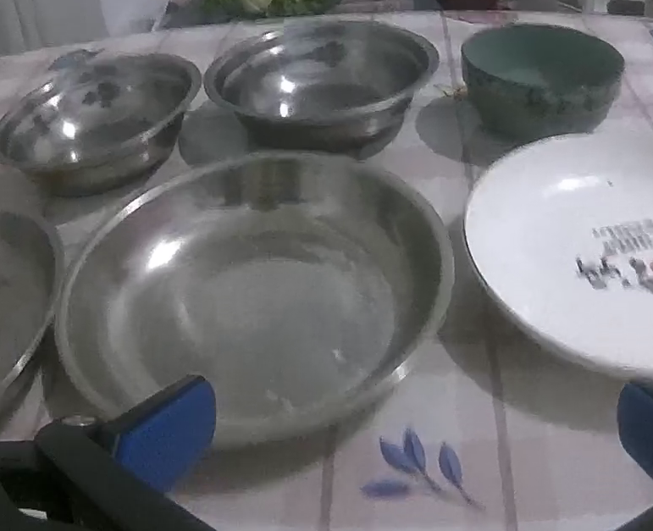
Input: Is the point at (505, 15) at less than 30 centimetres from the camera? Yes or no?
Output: No.
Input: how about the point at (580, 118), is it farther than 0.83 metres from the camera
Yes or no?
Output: No.
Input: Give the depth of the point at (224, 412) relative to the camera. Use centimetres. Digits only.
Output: 28.2
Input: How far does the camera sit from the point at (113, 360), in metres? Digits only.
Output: 0.296
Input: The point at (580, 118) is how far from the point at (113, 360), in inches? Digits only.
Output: 12.5
